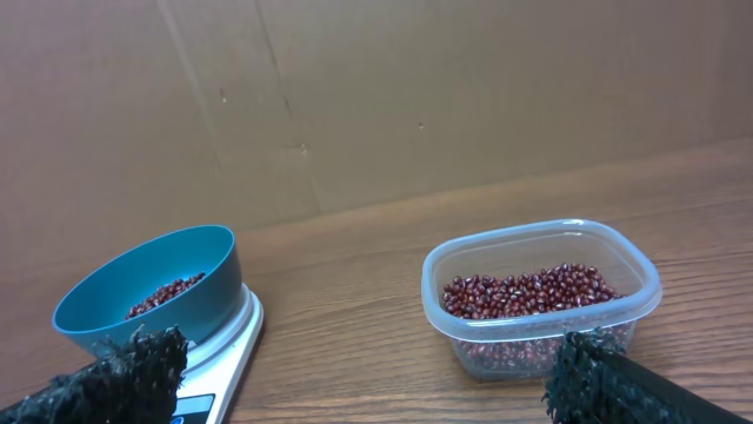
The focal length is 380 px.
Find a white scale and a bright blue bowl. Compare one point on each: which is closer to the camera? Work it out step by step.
White scale: at (218, 357), depth ≈ 35.2 cm
Bright blue bowl: at (192, 251), depth ≈ 44.6 cm
Compare the depths: 35.2 < 44.6
Closer: white scale
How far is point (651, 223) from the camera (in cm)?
41.9
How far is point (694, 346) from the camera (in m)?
0.277
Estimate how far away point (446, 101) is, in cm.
56.5
